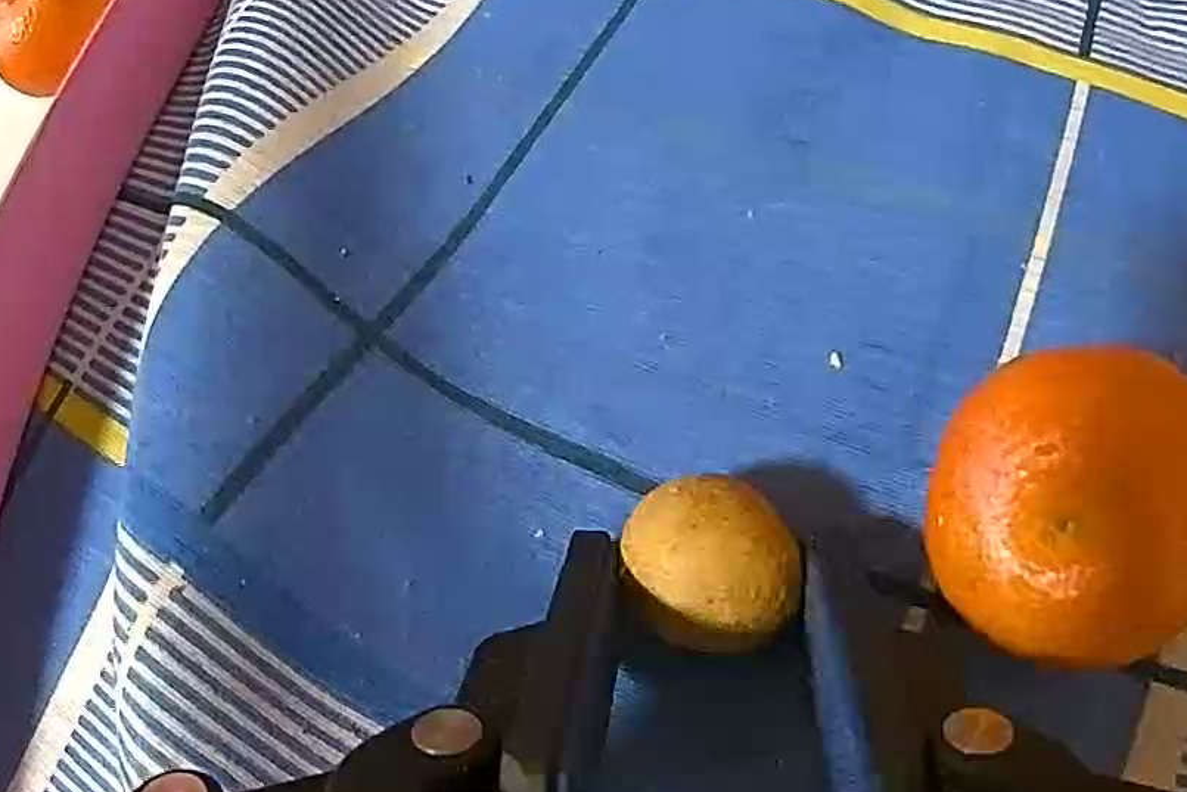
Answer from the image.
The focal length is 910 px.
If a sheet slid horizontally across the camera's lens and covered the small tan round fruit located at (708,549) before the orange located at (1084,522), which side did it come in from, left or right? left
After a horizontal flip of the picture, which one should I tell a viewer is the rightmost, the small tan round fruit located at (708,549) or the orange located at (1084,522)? the small tan round fruit
